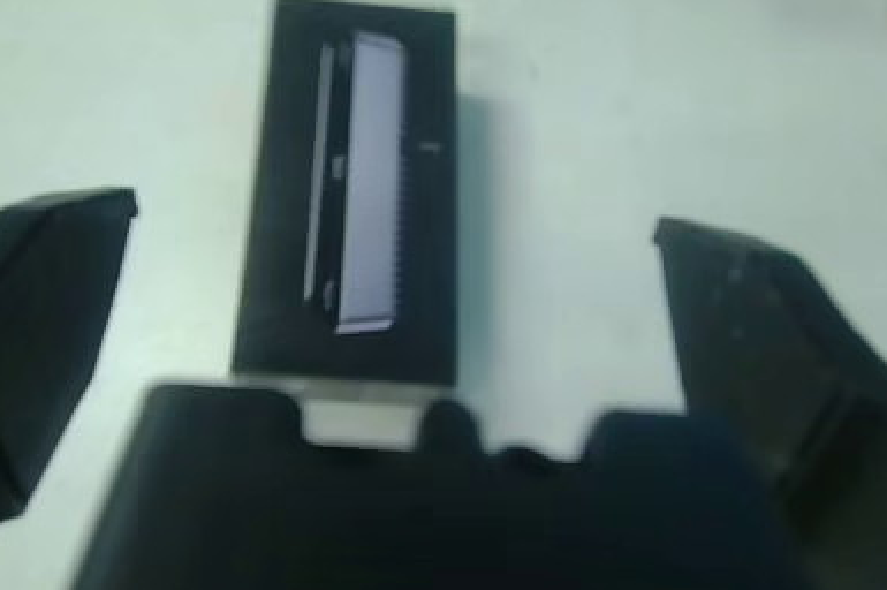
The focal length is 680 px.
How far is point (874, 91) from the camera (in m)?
0.225
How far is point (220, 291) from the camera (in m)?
0.219
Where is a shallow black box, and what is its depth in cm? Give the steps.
Pixel: (349, 303)
Opposite edges: (257, 190), (454, 210)
Span in pixels = √((454 - 257)² + (210 - 190)²) = 198 px
Physical span ≈ 5.9 cm
Distance from the camera = focal length × physical span / span in pixels = 680 × 5.9 / 198 = 20.3 cm
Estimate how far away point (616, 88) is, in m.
0.234
